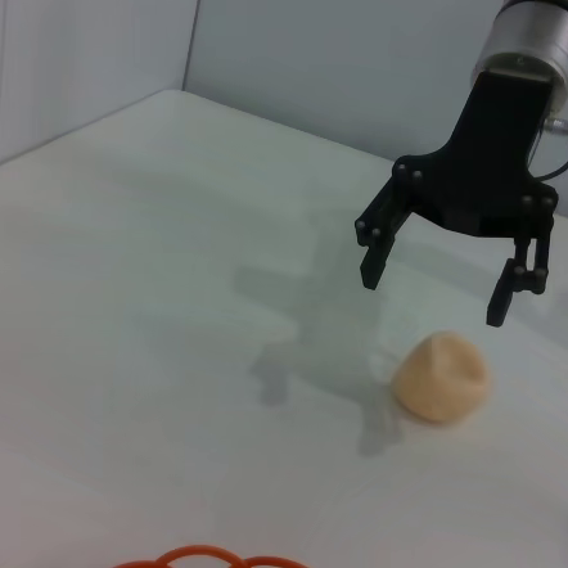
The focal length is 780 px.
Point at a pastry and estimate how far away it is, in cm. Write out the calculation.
Position in the image: (441, 377)
Edges: (412, 415), (474, 346)
Apparent size = √((474 − 412)² + (415 − 346)²) = 93 px
True size ≈ 6.0 cm
Depth = focal length × true size / apparent size = 780 × 6.0 / 93 = 50.3 cm
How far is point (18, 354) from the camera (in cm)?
46.7
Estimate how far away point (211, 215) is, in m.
0.696
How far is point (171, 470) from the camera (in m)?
0.415
